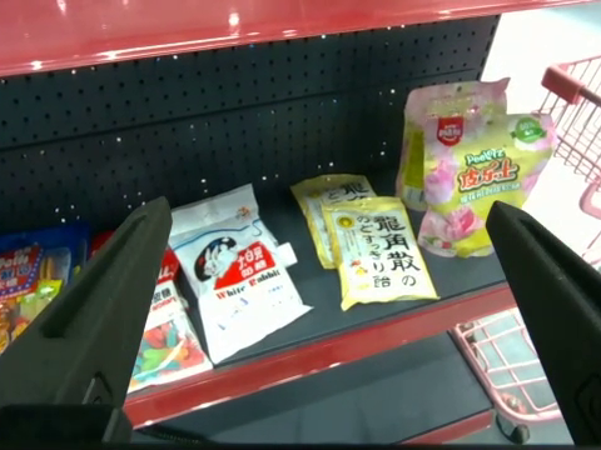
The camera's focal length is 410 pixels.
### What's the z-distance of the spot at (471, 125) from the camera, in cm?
52.3 centimetres

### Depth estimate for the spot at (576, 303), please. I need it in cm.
8.8 centimetres

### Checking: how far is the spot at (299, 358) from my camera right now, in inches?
20.2 inches

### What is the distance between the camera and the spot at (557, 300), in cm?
9.5 centimetres

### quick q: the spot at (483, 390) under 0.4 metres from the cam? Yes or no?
no

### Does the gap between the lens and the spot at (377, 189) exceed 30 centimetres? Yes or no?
yes

